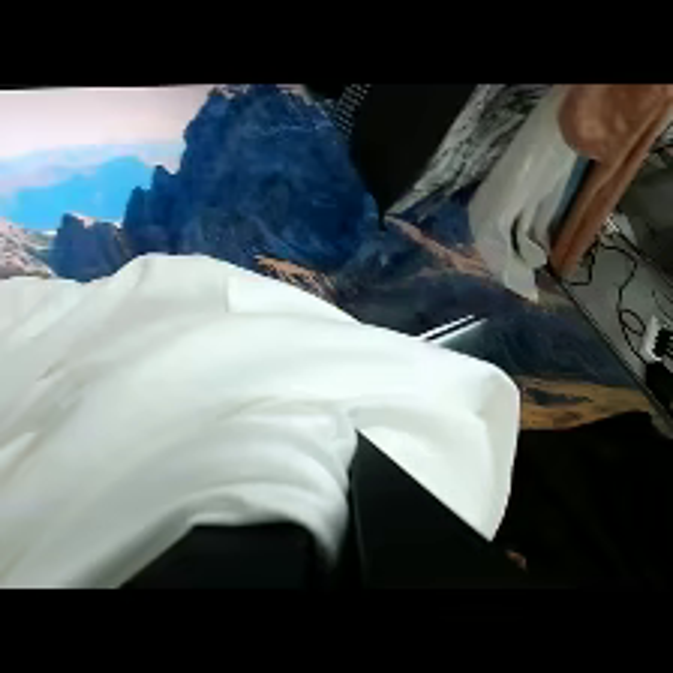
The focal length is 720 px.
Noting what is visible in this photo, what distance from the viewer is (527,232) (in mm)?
1114

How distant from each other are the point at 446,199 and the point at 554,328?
243 millimetres

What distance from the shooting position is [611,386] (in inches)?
40.79

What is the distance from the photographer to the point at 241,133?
0.898m

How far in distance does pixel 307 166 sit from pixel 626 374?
1.832 feet

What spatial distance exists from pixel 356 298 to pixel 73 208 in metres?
0.332

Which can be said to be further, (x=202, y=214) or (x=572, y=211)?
(x=572, y=211)

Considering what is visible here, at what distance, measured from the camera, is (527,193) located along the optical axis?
39.58 inches

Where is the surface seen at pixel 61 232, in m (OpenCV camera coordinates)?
(-0.245, -0.113, 0.699)

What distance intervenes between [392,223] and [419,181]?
7.4 centimetres

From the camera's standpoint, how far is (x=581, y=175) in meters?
1.034

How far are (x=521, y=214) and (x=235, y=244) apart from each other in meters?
0.467

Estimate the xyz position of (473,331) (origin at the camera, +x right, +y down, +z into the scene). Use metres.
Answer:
(0.208, -0.023, 0.948)

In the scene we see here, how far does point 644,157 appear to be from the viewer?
1016 millimetres

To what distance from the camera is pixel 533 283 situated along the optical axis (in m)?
1.094

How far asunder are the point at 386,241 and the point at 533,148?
0.223 meters

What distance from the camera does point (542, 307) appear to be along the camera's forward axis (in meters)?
1.053

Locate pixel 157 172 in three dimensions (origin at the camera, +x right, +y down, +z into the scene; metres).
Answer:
(-0.175, -0.197, 0.802)

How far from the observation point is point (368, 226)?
0.937 metres

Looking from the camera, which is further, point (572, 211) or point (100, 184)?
point (572, 211)
